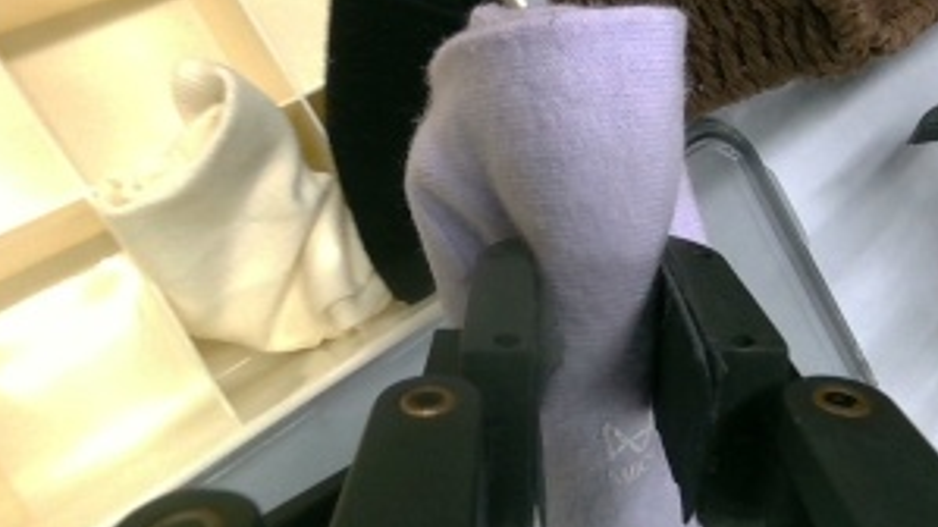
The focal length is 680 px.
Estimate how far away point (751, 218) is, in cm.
31.1
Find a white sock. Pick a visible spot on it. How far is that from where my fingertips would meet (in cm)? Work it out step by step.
Where the fingertips would meet: at (585, 296), depth ≈ 11.4 cm
White sock: at (230, 218), depth ≈ 16.1 cm
Ahead = object depth − fingertip depth = 16.1 − 11.4 = 4.7 cm
Right of the fingertips ≈ -8.0 cm
Down from the fingertips ≈ -1.5 cm
Total distance = √(ahead² + right² + down²) = √(4.7² + (-8.0)² + (-1.5)²) = 9.4 cm
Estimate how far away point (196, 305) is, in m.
0.17
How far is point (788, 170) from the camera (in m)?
0.33
